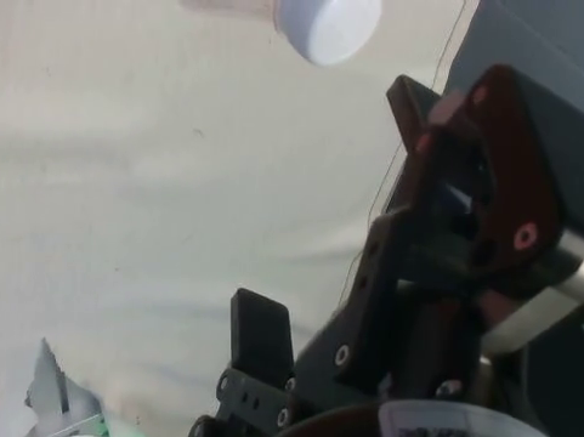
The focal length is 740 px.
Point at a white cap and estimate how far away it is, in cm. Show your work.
Pixel: (325, 24)
Opposite edges: (283, 33), (372, 33)
Size in pixels = 372 - 283 = 89 px
Actual size: about 3.0 cm
Depth = focal length * actual size / size in pixels = 740 * 3.0 / 89 = 24.9 cm
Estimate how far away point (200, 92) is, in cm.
56.9
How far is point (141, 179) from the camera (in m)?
0.61
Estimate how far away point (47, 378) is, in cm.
76.6
